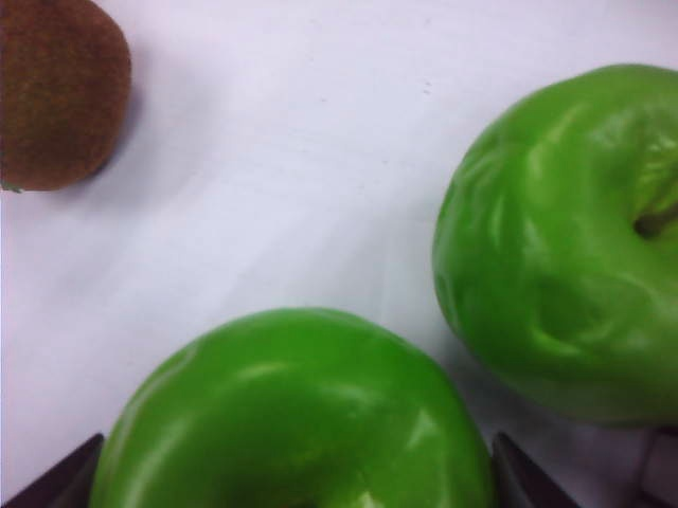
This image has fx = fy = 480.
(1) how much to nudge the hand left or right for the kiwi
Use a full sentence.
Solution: The left-right offset of the kiwi with respect to the end effector is 7.7 cm to the left.
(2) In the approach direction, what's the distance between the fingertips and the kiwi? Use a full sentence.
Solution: Looking down the gripper's axis, the fingertips are behind the kiwi by 9.0 cm.
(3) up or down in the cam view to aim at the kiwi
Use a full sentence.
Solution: To face the kiwi head-on, the arm should shift in its camera frame up.
